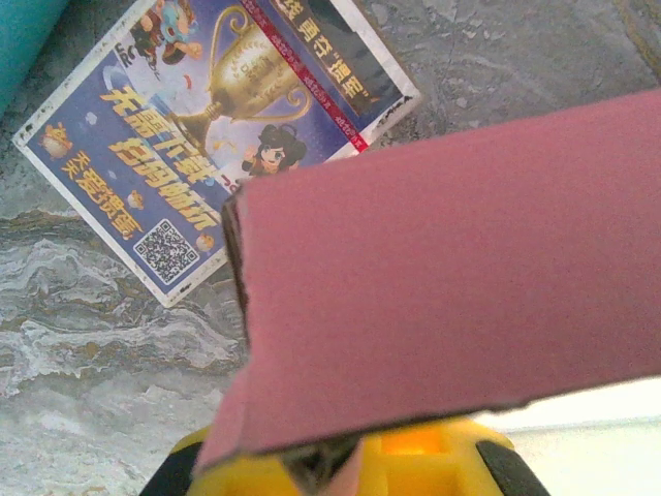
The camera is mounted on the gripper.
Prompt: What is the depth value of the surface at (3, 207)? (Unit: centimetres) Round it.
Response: Around 13 centimetres.

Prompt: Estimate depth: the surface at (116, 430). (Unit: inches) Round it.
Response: Roughly 6 inches from the viewpoint.

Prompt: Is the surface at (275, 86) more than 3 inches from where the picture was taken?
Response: Yes

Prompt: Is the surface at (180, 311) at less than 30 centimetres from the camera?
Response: Yes

